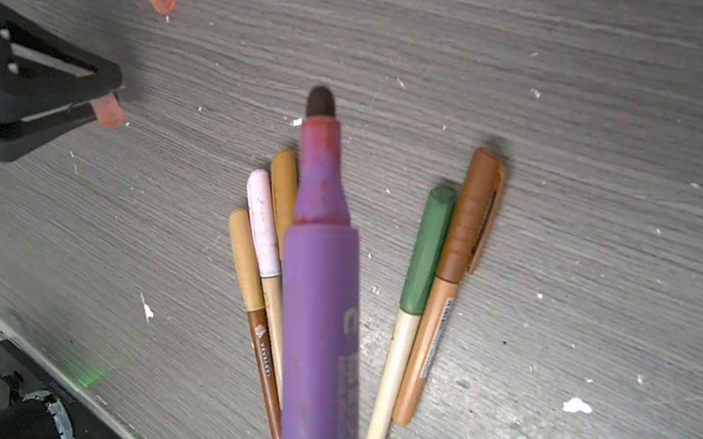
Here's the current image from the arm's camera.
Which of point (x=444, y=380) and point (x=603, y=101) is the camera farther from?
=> Point (x=444, y=380).
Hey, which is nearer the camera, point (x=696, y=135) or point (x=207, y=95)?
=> Point (x=696, y=135).
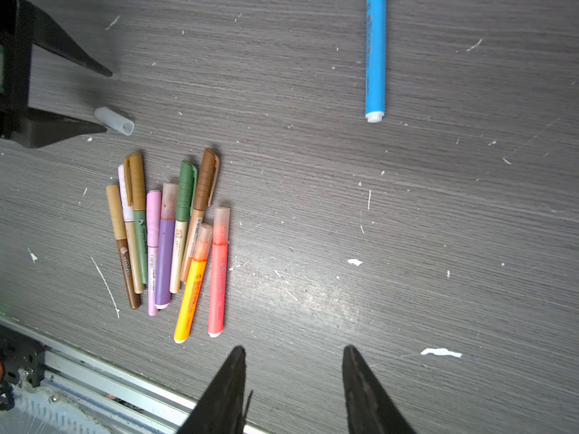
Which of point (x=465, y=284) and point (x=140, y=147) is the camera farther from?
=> Point (x=140, y=147).
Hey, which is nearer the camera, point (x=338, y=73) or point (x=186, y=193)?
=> Point (x=338, y=73).
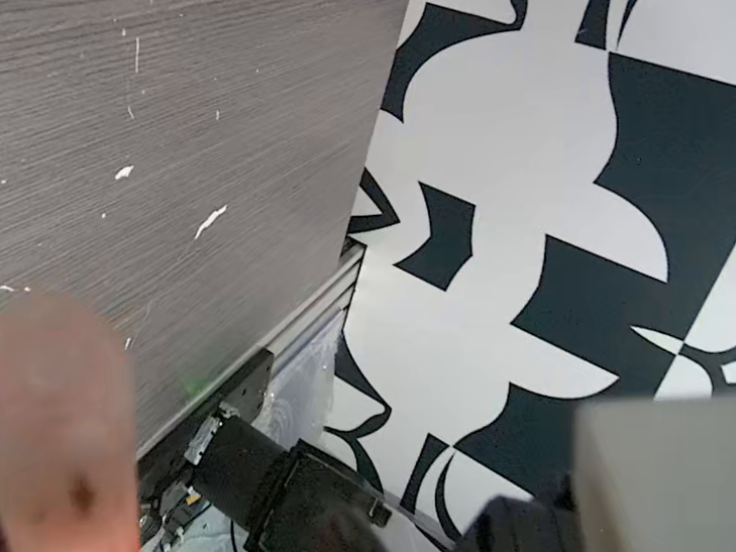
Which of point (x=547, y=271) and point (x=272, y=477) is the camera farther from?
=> Point (x=547, y=271).
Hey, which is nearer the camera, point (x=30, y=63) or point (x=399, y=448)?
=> Point (x=30, y=63).
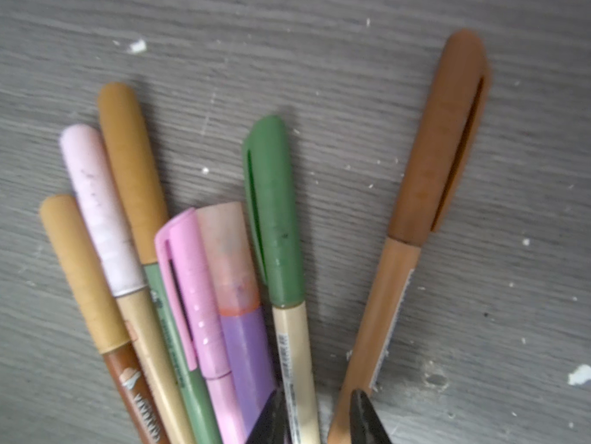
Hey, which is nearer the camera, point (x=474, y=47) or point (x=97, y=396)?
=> Point (x=474, y=47).
